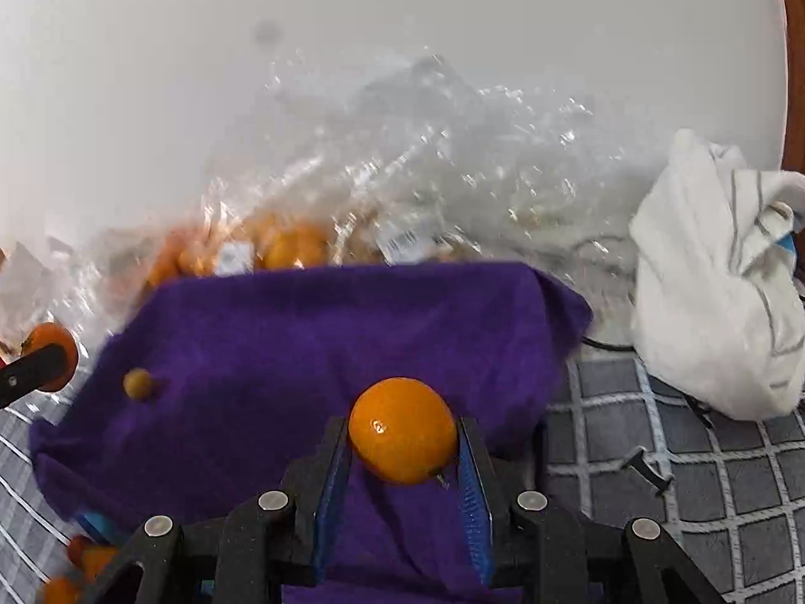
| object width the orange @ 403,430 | 1.2 inches |
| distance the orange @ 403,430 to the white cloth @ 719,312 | 6.5 inches |
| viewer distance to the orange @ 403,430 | 4.1 inches |
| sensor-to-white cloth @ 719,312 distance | 5.6 inches |
